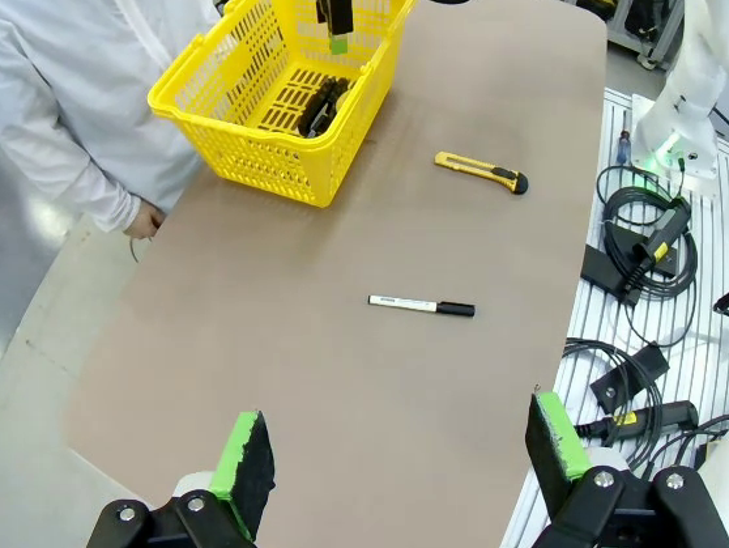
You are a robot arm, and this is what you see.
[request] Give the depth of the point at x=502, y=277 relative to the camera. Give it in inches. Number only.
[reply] 24.2
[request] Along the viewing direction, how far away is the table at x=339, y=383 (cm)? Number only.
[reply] 56.3
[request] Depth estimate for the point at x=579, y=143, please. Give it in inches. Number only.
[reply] 27.9
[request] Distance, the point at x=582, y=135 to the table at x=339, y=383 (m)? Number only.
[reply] 0.560
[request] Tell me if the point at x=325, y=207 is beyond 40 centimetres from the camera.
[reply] yes
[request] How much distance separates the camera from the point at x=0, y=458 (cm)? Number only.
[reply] 133.2
